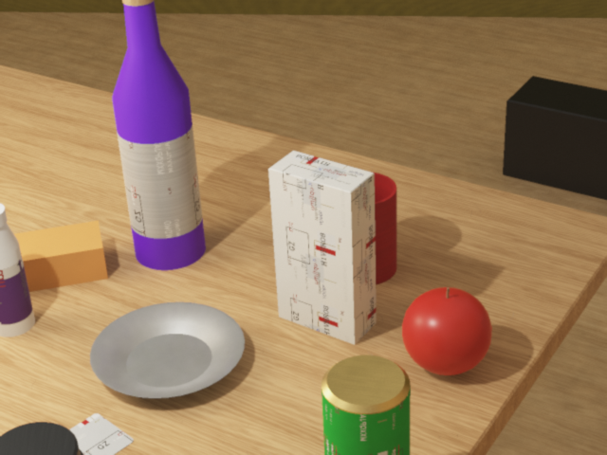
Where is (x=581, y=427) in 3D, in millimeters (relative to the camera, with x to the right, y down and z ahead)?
(569, 410, 2328)

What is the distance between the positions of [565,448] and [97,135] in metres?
1.264

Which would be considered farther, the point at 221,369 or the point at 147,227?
the point at 147,227

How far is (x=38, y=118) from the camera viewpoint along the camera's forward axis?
1518mm

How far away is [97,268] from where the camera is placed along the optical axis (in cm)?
117.9

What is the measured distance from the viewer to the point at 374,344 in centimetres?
107.4

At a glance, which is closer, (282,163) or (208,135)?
(282,163)

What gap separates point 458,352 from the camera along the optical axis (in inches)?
38.95

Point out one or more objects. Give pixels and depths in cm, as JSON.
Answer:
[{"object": "box", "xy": [324, 245], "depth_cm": 103.4}]

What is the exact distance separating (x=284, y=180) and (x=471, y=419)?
267 millimetres

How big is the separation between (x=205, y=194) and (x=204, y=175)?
4.6 centimetres

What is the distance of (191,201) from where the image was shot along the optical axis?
1.170 m

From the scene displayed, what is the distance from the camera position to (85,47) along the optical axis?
13.595 feet

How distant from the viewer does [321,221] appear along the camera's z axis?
1.022 metres

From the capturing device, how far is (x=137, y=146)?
1121 mm

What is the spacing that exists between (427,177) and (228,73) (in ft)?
8.635

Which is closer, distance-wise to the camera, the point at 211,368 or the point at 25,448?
the point at 25,448

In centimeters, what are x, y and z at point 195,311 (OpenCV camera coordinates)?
(-10.5, 8.2, 110.5)
